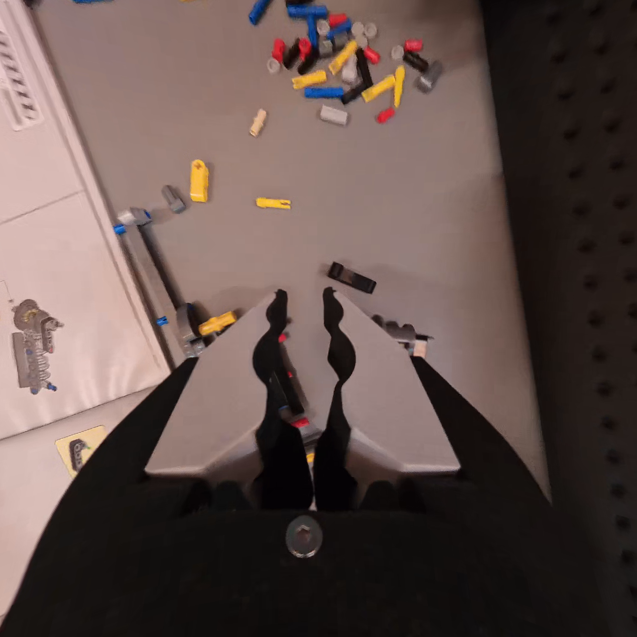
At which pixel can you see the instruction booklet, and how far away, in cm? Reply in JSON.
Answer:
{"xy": [31, 243], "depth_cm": 18.5}

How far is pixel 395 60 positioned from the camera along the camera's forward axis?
195 millimetres

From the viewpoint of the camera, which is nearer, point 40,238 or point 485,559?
point 485,559

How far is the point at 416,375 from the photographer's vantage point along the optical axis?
89 mm

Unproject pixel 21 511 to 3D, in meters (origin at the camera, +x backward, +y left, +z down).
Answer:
(-0.180, 0.191, 0.124)

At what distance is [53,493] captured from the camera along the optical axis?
7.08 inches

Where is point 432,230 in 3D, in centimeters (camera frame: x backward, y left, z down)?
(-19.8, -7.3, -5.6)

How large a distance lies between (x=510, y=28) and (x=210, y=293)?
23.4 cm

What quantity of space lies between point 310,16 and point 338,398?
23.1 centimetres

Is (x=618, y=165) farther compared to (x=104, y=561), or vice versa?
(x=618, y=165)

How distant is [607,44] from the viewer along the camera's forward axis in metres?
0.178

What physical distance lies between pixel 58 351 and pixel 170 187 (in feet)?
0.421

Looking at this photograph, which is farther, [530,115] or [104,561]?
[530,115]

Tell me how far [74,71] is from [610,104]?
0.320 m

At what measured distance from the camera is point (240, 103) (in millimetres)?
192

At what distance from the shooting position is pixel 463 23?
0.642 feet

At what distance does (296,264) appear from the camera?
0.195m

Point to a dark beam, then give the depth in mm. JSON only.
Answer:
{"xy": [286, 391], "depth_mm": 189}

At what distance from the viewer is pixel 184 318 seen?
180 mm
